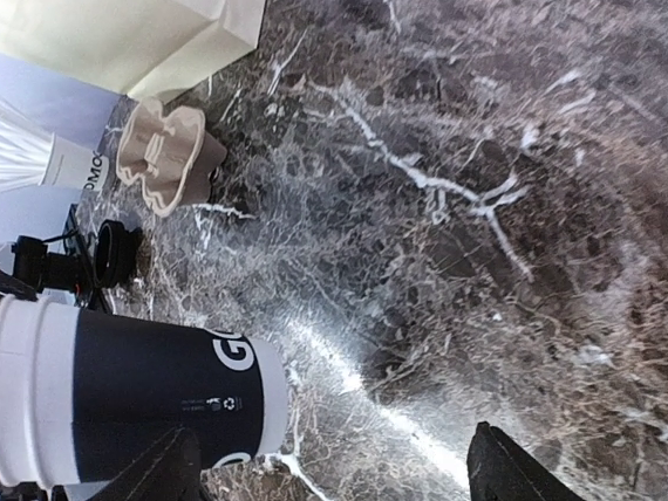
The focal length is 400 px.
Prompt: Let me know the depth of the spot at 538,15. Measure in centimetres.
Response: 19.9

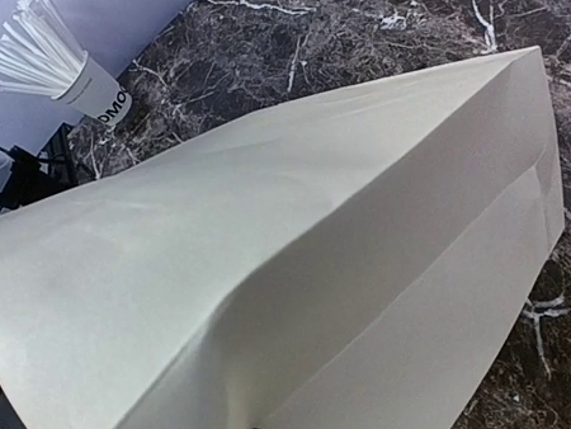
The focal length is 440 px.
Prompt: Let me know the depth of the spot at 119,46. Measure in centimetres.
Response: 71.8

